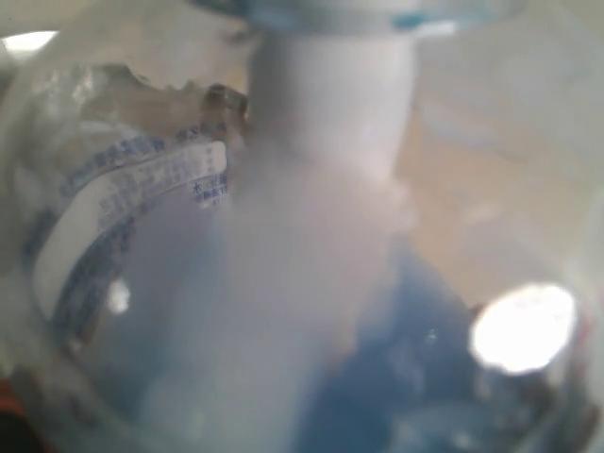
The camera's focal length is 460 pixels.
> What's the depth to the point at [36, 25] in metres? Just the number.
0.344
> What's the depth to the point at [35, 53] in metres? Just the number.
0.315
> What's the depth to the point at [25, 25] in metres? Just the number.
0.340
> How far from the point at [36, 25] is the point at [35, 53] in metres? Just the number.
0.044
